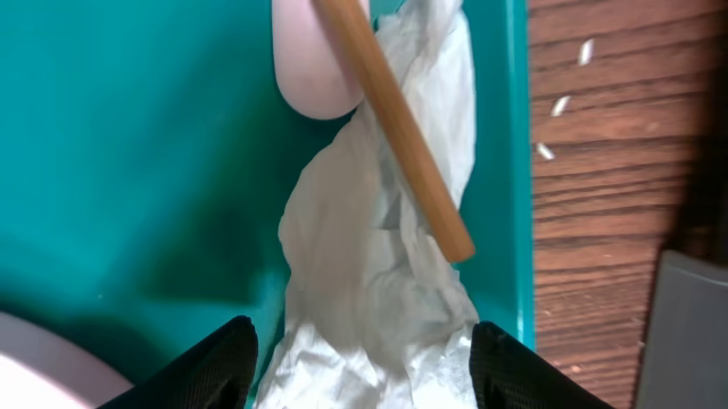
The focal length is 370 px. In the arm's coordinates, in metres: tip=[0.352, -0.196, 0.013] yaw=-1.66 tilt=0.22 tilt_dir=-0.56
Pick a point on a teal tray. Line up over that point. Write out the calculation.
Teal tray: pixel (157, 143)
Going straight down, the gripper lands at: (361, 335)
Offset right in the image ≈ -0.051 m
Offset up in the image ≈ 0.049 m
Image right, in the arm's axes = (cos(yaw), sin(yaw)) = (cos(-1.66), sin(-1.66)) = (-0.089, -0.996)
Image up, in the arm's axes = (-sin(yaw), cos(yaw)) = (0.996, -0.089)
Move = offset right × image right + offset up × image up = -0.051 × (-0.089, -0.996) + 0.049 × (0.996, -0.089) = (0.053, 0.046) m
New position = tip + move = (0.352, -0.196) + (0.053, 0.046) = (0.405, -0.150) m
Distance to move = √(0.053² + 0.046²) = 0.070 m
Lined up before the move (within 0.02 m)? 0.070 ≥ 0.02, so no
